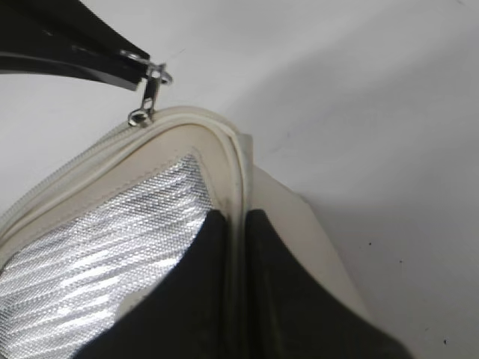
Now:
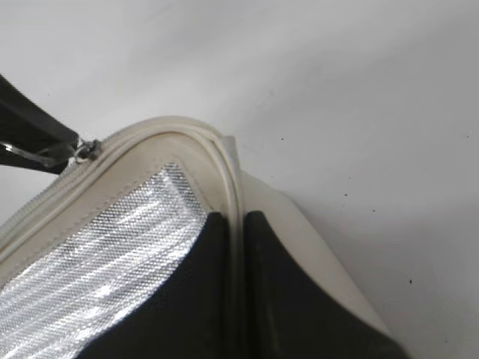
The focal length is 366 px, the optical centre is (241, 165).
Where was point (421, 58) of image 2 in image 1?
[424, 86]
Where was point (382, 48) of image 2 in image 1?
[384, 76]
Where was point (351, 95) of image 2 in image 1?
[354, 123]
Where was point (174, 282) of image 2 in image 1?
on the gripper
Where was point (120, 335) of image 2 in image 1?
on the gripper
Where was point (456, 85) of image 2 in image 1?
[461, 112]
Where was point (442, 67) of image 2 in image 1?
[446, 94]
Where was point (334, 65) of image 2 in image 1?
[337, 94]
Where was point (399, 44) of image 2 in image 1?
[401, 72]
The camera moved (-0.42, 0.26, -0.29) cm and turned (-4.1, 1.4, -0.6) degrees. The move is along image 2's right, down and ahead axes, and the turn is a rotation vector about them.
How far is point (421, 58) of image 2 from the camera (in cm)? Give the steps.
In image 1: (424, 86)
Lens distortion: small
Corrected for the turn = (424, 86) rotated by (4.1, -1.4, 0.6) degrees = (417, 61)
Parallax in x = 417 - 421 = -4 px, too small to triangulate
Depth by eye ≈ 25.3 cm
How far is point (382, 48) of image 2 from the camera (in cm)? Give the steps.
In image 1: (384, 76)
Lens distortion: small
Corrected for the turn = (384, 76) rotated by (4.1, -1.4, 0.6) degrees = (378, 50)
Parallax in x = 378 - 382 = -4 px, too small to triangulate
Depth by eye ≈ 26.7 cm
